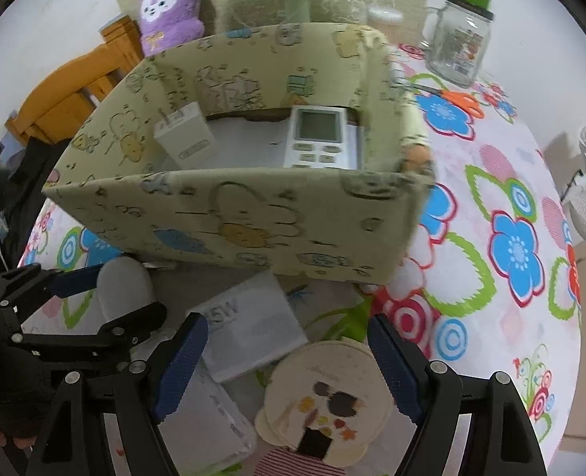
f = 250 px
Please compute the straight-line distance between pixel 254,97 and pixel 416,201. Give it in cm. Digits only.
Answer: 17.6
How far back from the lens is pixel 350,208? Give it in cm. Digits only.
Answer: 6.7
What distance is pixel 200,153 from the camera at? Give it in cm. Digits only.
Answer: 18.4
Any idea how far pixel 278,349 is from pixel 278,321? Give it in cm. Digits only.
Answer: 1.5
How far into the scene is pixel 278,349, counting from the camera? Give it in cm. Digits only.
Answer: 11.3
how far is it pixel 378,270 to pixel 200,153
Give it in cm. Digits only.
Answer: 16.1
